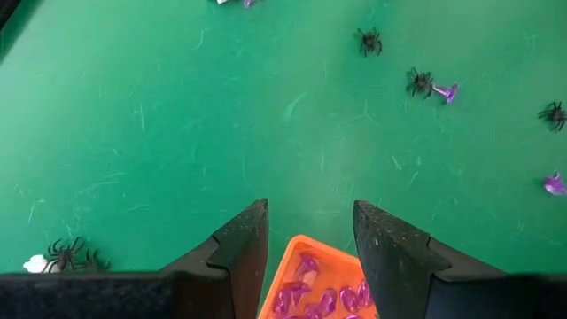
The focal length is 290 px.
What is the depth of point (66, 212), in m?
0.244
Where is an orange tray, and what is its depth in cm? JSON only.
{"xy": [341, 274], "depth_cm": 25.7}
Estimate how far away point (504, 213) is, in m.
0.286
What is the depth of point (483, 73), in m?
0.306
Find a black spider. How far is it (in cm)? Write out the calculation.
Location: (422, 80)
Edge pixels: (411, 80), (432, 86)
Apparent size = √((432 − 411)² + (86 − 80)²) = 22 px
Actual size ≈ 2.4 cm
Depth = focal length × actual size ÷ apparent size = 290 × 2.4 ÷ 22 = 31.6 cm
